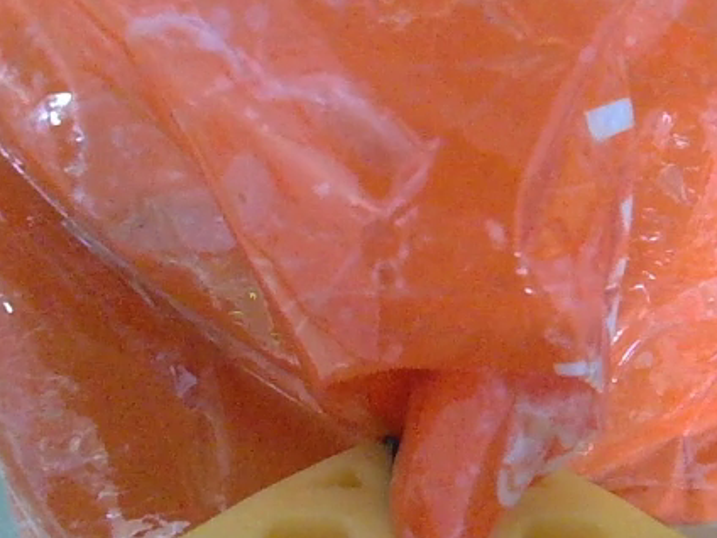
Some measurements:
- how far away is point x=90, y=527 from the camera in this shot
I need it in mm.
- 108 millimeters
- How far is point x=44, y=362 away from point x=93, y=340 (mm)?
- 8 millimeters
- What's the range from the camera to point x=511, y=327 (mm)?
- 67 millimeters
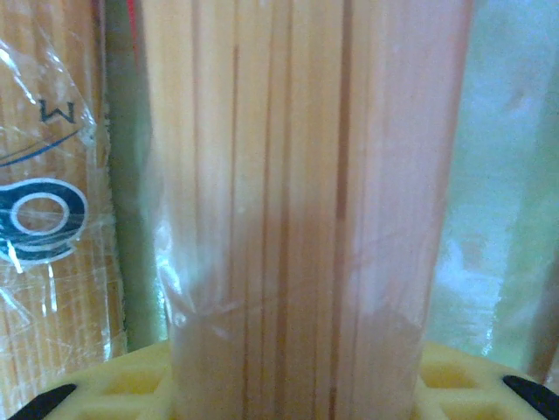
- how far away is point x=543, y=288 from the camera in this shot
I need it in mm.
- 90 millimeters
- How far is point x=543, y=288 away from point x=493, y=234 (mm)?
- 21 millimeters
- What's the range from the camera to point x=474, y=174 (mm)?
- 83 millimeters
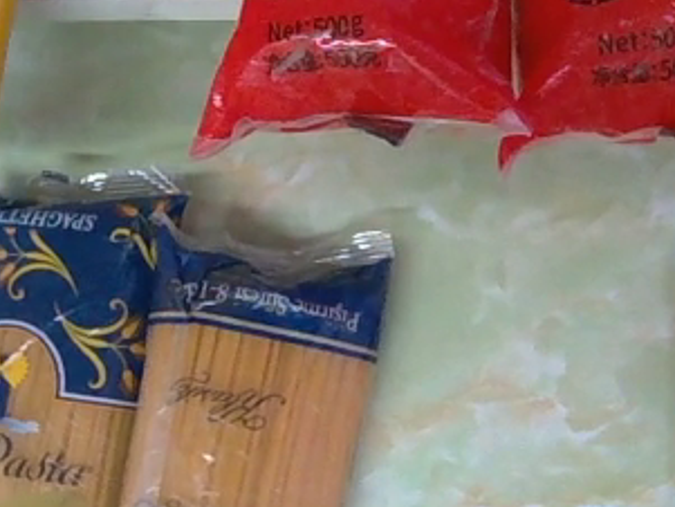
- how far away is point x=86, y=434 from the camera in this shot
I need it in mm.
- 283 millimeters
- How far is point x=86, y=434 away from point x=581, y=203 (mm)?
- 177 millimeters
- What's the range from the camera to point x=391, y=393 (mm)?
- 293 millimeters
